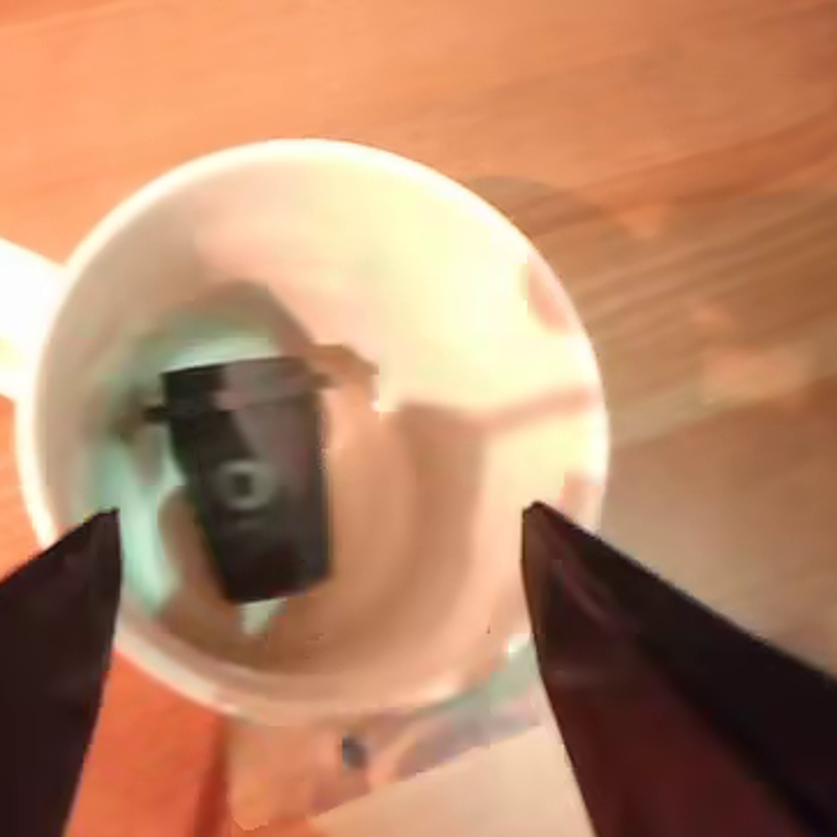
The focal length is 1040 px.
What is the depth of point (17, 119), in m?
0.240
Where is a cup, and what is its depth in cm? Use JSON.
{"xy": [343, 255], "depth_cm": 17.7}
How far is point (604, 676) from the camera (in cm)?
9.9
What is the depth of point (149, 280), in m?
0.166
